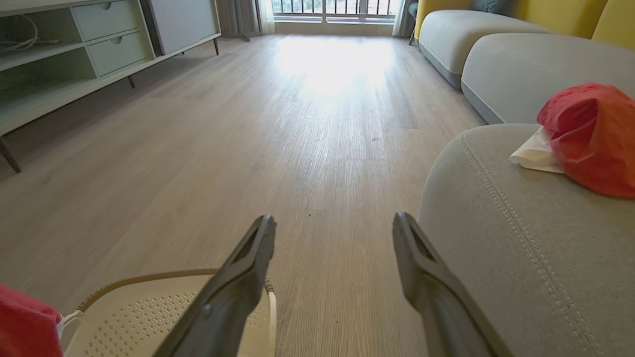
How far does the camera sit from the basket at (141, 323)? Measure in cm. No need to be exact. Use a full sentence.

Measured from the camera, the basket at (141, 323) is 50 centimetres away.

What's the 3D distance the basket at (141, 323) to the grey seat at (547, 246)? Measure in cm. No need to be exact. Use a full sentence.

The straight-line distance between the basket at (141, 323) and the grey seat at (547, 246) is 59 centimetres.

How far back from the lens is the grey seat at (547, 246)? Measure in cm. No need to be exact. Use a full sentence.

The camera is separated from the grey seat at (547, 246) by 26 centimetres.

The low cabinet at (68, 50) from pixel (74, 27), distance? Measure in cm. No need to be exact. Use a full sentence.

The vector from the low cabinet at (68, 50) to pixel (74, 27) has a length of 10 centimetres.

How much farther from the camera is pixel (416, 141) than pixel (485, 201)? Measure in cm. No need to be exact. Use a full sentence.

Pixel (416, 141) is farther from the camera than pixel (485, 201) by 84 centimetres.

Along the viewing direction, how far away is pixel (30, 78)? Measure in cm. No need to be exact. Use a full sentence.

From the lens, pixel (30, 78) is about 140 centimetres away.

